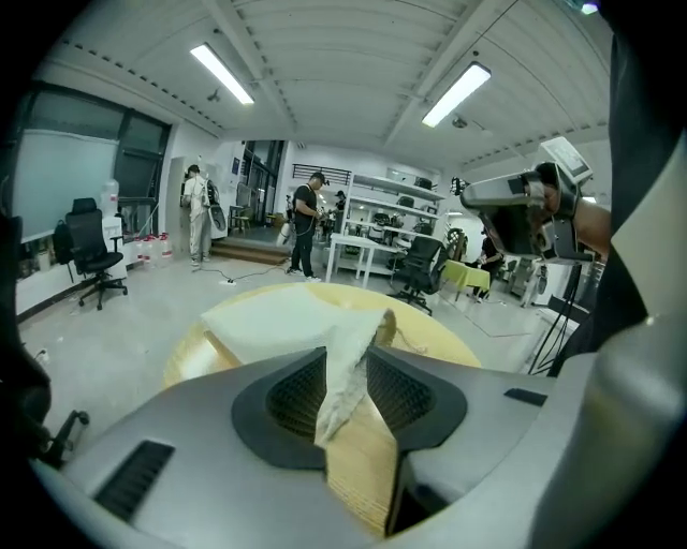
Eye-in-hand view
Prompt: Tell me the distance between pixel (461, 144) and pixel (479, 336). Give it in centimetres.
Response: 353.1 cm.

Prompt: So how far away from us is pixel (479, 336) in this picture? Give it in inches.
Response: 64.5 in.

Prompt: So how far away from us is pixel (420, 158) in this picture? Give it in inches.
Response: 126.8 in.

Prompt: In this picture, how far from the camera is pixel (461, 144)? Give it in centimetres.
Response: 235.8 cm.

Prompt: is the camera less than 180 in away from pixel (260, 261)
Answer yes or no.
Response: Yes.

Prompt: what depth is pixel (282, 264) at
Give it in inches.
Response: 124.1 in.

